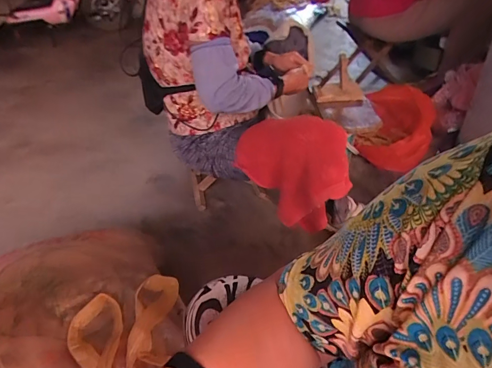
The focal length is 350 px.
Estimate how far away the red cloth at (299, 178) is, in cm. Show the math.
Edges: (235, 164), (348, 164)
Actual span ≈ 28.6 cm
Span in pixels = 348 - 235 = 113 px
Distance = focal length × actual span / span in pixels = 350 × 28.6 / 113 = 88.6 cm
